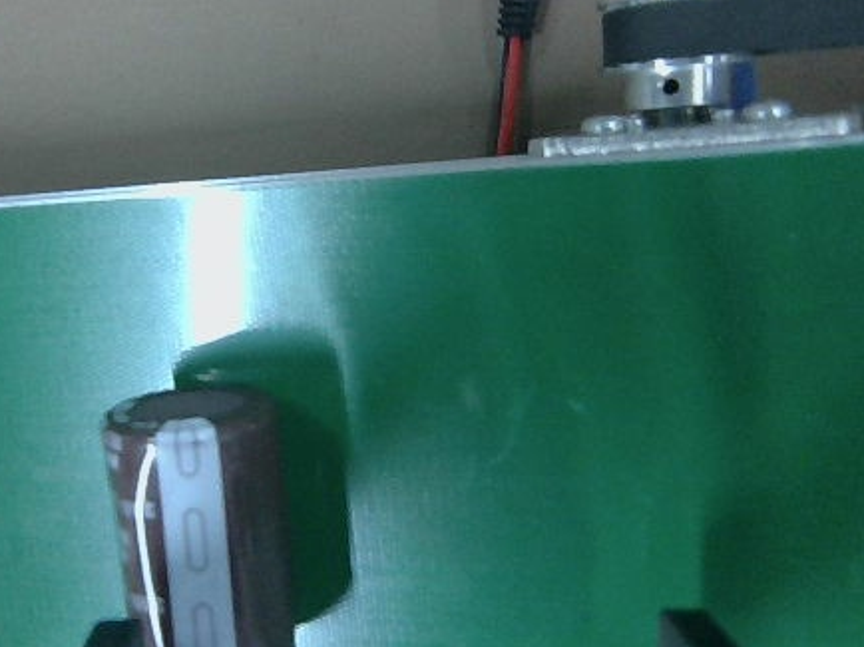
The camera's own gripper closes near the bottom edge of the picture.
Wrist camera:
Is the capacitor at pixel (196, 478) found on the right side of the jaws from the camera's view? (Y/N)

N

